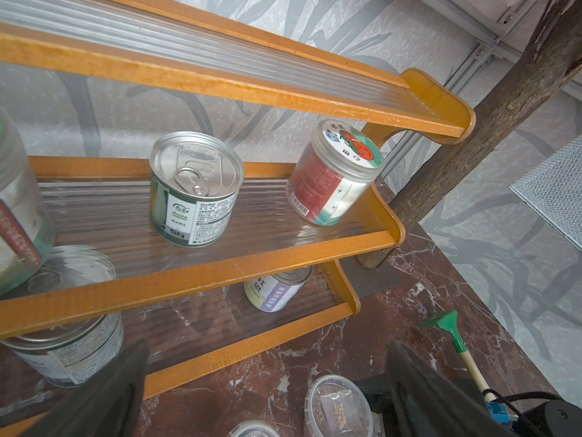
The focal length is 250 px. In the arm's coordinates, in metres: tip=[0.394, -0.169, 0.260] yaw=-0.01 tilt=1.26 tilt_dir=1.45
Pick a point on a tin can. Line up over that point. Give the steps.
Tin can: at (194, 189)
Going straight down, the gripper lands at: (185, 428)
Error right in the image ≈ -0.044 m (as if seen from straight overhead; perspective puts the point's pixel right of the landing spot)
Error up in the image ≈ 0.111 m
Image right, in the arm's axes = (cos(yaw), sin(yaw)) = (cos(-0.01), sin(-0.01)) = (1.000, -0.010)
Image up, in the arm's axes = (-sin(yaw), cos(yaw)) = (0.010, 1.000)
Move = error right · image right + error up · image up = -0.044 · (1.000, -0.010) + 0.111 · (0.010, 1.000) = (-0.043, 0.111) m
Goal = tip + move = (0.394, -0.169) + (-0.043, 0.111) = (0.351, -0.058) m
Length of the move = √((-0.043)² + 0.111²) = 0.119 m
Lined up before the move (within 0.02 m)? 0.119 ≥ 0.02, so no
